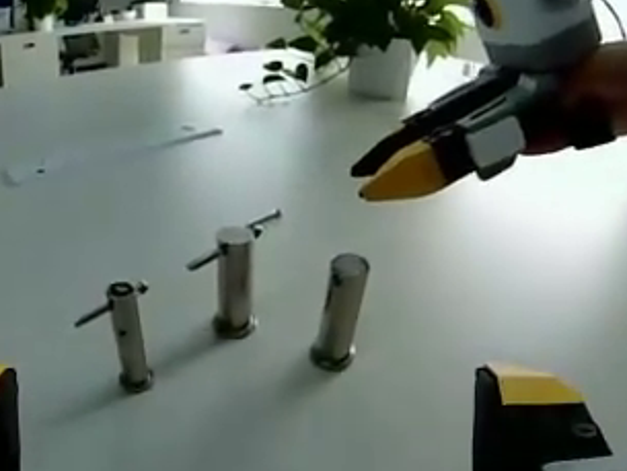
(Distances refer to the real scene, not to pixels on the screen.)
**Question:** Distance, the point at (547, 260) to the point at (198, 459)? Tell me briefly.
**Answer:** Straight line: 33.2 centimetres.

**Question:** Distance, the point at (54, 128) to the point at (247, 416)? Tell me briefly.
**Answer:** Straight line: 53.6 centimetres.

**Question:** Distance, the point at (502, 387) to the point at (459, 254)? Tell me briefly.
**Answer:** Straight line: 27.3 centimetres.

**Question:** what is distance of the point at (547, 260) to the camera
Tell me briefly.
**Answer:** 36.1 centimetres from the camera.

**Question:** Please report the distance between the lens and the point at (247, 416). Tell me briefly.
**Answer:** The depth is 20.2 centimetres.

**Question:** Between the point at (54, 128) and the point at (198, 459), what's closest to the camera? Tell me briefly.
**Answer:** It's the point at (198, 459).

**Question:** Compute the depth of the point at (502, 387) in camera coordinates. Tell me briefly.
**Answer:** About 9.7 centimetres from the camera.

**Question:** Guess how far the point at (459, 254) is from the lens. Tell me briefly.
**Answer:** The camera is 35.8 centimetres from the point at (459, 254).

